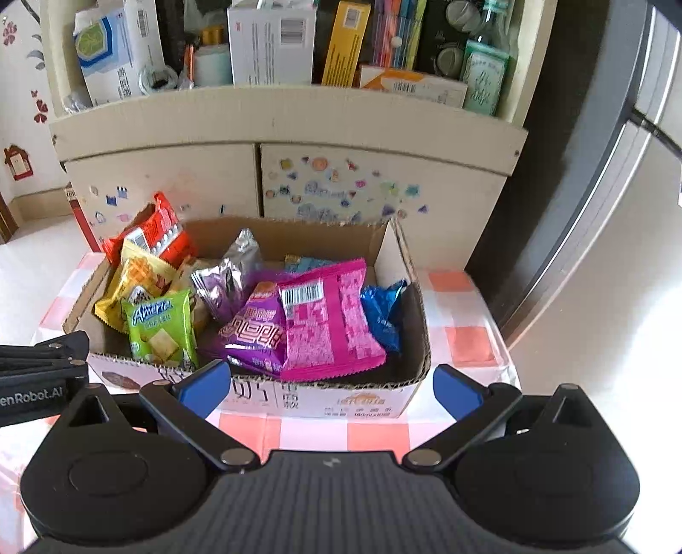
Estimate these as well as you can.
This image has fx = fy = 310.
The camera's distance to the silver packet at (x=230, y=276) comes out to 263 millimeters.
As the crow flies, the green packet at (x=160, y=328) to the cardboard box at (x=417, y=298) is 206 millimeters.
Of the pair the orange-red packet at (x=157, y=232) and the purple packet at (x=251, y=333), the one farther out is the orange-red packet.
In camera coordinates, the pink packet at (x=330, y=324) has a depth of 211 millimeters.
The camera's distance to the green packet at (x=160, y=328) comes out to 222 millimeters.
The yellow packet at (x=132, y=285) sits 249 millimeters from the camera.
